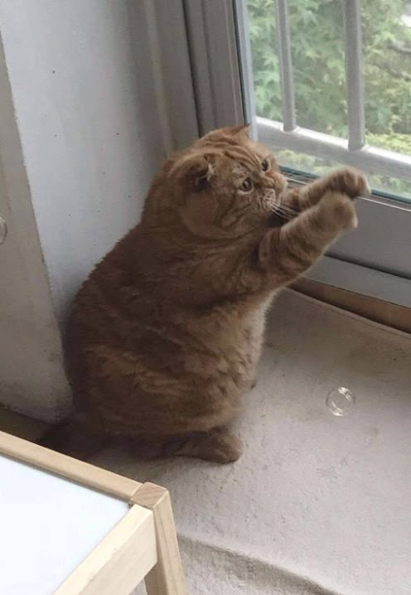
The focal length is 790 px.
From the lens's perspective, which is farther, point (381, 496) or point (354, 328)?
point (354, 328)

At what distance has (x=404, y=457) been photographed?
1385 millimetres

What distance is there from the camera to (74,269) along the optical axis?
142cm

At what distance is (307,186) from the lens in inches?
51.7

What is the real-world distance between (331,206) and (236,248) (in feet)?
0.55

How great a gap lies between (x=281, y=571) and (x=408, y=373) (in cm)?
50

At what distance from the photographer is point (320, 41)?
1.44 metres

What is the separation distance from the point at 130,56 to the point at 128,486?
0.90m

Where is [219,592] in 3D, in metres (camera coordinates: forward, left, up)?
(1.22, -0.02, -0.46)

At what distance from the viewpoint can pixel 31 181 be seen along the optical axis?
1.25 meters

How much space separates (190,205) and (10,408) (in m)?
0.67

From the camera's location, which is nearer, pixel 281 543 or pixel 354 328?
pixel 281 543

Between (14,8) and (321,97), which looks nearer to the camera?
(14,8)

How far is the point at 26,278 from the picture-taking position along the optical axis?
4.51 ft

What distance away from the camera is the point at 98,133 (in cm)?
140

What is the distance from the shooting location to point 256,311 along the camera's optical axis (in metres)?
1.33

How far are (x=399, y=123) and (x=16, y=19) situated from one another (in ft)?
2.28

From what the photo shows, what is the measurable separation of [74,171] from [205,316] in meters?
0.35

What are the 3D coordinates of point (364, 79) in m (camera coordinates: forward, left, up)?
(1.44, -0.29, 0.40)

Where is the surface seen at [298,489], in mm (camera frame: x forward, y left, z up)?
(1360, -161, -331)

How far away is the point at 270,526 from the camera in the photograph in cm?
131
